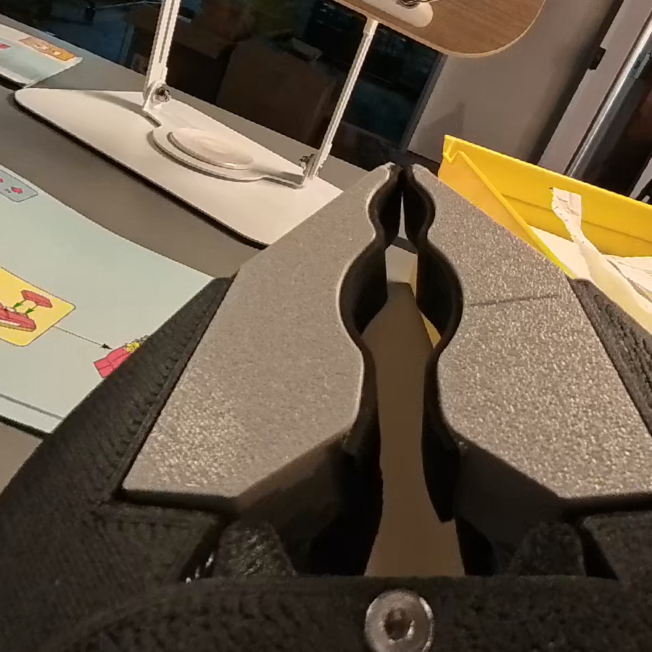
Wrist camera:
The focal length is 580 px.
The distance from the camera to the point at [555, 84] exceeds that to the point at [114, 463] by 360.0 cm.
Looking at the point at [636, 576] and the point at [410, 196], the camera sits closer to the point at [636, 576].
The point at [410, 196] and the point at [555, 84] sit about 424.0 cm from each other.
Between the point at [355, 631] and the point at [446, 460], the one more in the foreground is the point at [355, 631].
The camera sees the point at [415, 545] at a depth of 21.6 cm.
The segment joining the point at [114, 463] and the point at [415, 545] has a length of 16.2 cm.
